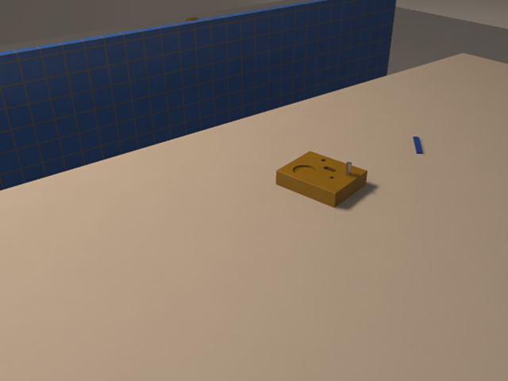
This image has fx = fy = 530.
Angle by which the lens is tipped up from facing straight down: 60 degrees
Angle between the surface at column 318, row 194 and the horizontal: 90 degrees
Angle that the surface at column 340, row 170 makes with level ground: 1 degree
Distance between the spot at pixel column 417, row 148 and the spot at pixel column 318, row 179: 225 mm
